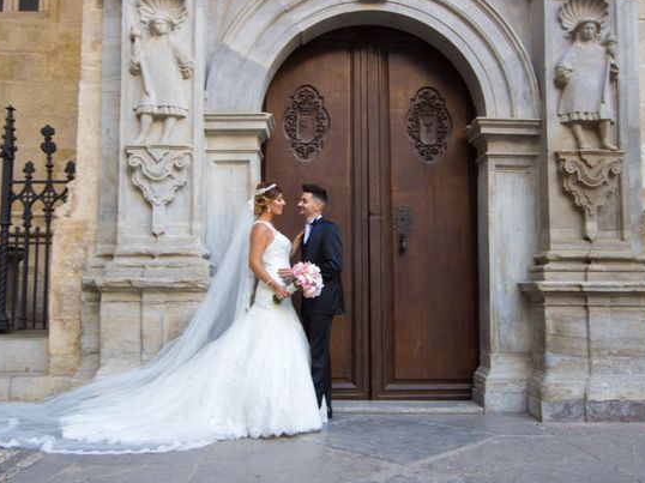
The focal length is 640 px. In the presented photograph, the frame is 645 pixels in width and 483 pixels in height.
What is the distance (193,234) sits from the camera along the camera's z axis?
17.6ft

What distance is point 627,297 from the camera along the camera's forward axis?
17.4 ft

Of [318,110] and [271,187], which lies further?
[318,110]

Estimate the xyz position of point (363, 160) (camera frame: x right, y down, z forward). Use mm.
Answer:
(390, -770, 6041)

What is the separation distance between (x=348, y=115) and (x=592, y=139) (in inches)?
85.7

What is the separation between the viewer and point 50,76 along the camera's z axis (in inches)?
380

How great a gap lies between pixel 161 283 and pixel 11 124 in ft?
8.84

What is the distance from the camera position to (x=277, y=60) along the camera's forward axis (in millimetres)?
5853

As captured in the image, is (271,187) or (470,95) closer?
(271,187)

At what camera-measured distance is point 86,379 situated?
533cm

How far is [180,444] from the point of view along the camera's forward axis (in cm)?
420

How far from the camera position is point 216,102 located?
566 centimetres

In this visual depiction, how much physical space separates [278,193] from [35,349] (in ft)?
8.64

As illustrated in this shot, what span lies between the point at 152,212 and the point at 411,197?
93.4 inches

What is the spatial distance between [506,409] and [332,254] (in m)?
2.01

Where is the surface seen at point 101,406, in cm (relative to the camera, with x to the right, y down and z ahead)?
(-161, 121, 466)

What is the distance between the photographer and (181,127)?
17.8ft

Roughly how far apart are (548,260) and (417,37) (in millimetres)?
2461

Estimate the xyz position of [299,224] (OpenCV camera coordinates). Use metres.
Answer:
(-0.22, -0.16, 5.95)

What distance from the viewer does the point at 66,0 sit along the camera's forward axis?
31.9ft
